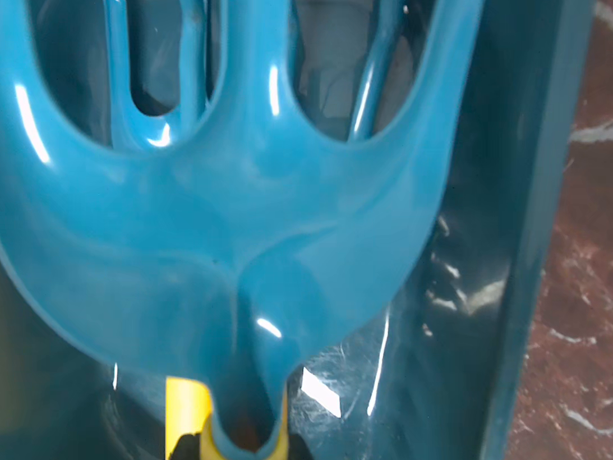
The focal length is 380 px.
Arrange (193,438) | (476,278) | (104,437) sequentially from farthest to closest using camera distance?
(104,437) > (476,278) > (193,438)

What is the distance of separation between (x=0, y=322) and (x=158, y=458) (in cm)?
10.6

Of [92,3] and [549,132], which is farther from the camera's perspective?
[92,3]

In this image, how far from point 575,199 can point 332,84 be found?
0.318 feet

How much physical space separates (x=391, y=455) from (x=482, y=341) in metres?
0.081

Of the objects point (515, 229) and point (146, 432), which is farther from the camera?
point (146, 432)

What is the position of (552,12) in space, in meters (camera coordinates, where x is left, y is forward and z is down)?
(-0.050, 0.091, -0.042)

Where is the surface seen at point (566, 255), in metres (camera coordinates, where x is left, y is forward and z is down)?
(-0.095, 0.163, 0.009)

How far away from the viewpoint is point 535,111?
95mm

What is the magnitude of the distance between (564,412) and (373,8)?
16.8 centimetres

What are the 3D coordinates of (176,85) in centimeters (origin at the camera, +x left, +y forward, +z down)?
(5.4, 15.0, -5.6)

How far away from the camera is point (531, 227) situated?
0.314 ft

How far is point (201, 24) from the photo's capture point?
0.141 m

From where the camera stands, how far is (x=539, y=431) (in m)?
0.177

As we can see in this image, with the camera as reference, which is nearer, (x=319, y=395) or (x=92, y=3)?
(x=92, y=3)

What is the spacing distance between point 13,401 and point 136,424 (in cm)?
6.7

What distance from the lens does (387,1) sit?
14.2cm

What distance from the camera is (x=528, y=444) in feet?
0.586

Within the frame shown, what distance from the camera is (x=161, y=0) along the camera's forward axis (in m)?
0.144

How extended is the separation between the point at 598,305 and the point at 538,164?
0.334 ft

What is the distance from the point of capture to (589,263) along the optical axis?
16.3 cm

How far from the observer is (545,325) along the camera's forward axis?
169 mm

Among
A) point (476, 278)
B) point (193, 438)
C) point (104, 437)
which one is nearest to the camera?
point (193, 438)
